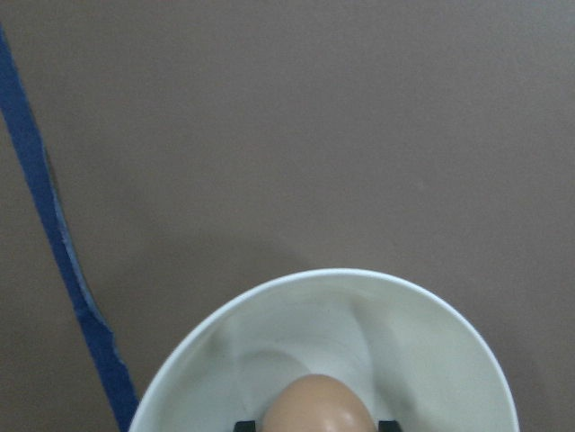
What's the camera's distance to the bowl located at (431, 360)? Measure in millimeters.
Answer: about 156 mm
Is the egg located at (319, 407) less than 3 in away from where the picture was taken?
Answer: no
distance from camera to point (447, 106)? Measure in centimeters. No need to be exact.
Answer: about 18 cm
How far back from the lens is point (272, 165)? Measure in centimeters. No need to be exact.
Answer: about 17 cm
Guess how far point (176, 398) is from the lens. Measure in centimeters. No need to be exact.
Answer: about 15 cm
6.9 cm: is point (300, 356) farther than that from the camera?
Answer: yes
